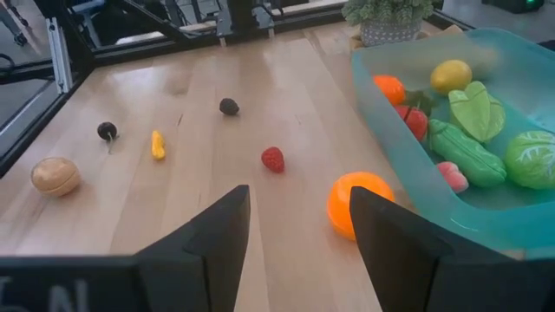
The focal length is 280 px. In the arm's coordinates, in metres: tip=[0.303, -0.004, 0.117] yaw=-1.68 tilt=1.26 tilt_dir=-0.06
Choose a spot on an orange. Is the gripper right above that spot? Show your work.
Orange: at (342, 185)
Where the gripper would land: below the image
Error right in the image ≈ 0.030 m
Error up in the image ≈ 0.090 m
Image right, in the arm's axes = (cos(yaw), sin(yaw)) = (cos(-1.68), sin(-1.68)) = (-0.109, -0.994)
Image up, in the arm's axes = (-sin(yaw), cos(yaw)) = (0.994, -0.109)
Move = error right × image right + error up × image up = 0.030 × (-0.109, -0.994) + 0.090 × (0.994, -0.109) = (0.086, -0.040) m
New position = tip + move = (0.303, -0.004) + (0.086, -0.040) = (0.389, -0.044) m
Length of the move = √(0.086² + (-0.040)²) = 0.095 m
Lined up (within 0.02 m)? 0.095 ≥ 0.02, so no
